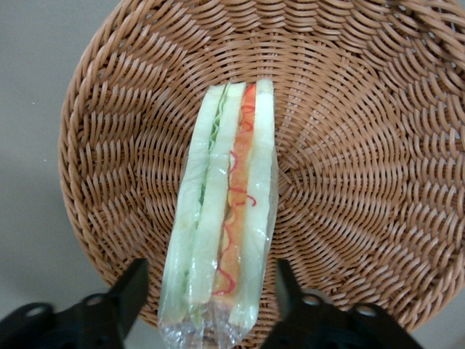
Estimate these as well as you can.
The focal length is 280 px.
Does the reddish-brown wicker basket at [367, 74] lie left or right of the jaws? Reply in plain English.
Relative to my fingers, the reddish-brown wicker basket at [367, 74] is on my right.
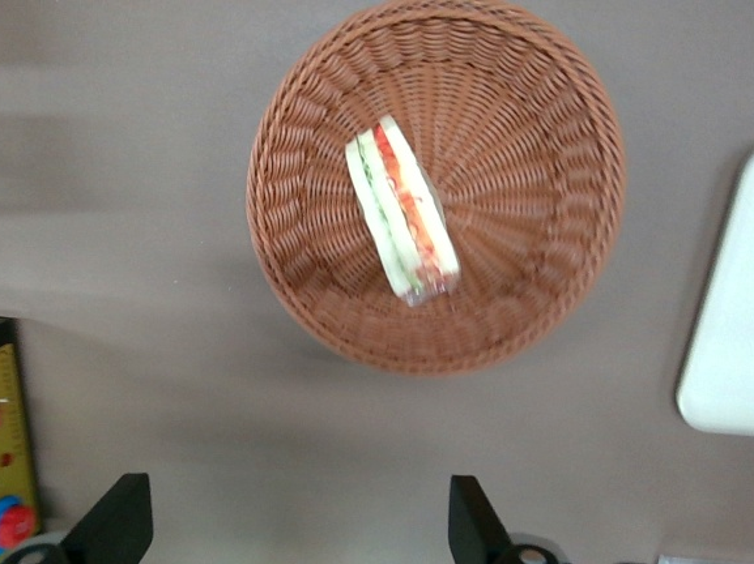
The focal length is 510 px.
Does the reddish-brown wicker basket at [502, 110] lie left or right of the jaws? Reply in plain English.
Relative to my fingers, the reddish-brown wicker basket at [502, 110] is on my right.
